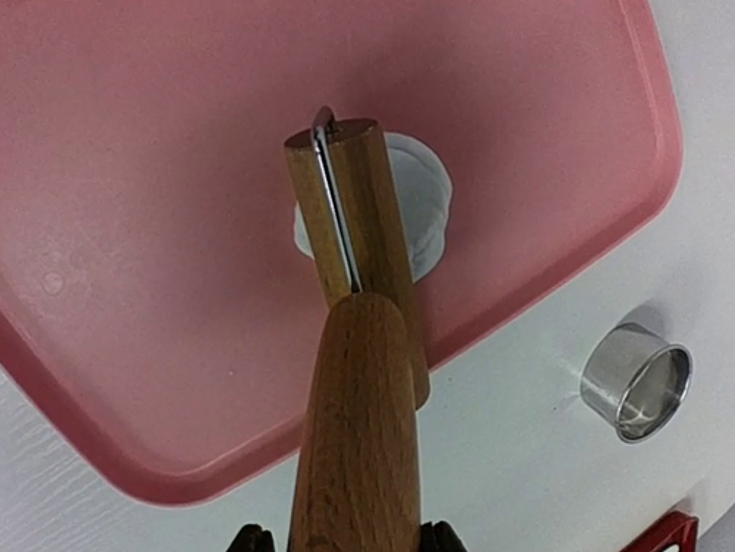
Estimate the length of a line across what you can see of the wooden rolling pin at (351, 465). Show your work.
Real span: about 2.4 cm
Endpoints: (299, 464), (416, 467)
Span in pixels = sqrt((416 - 299)^2 + (467 - 464)^2) = 117 px
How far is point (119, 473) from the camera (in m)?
0.193
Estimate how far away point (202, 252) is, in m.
0.175
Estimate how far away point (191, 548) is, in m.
0.223
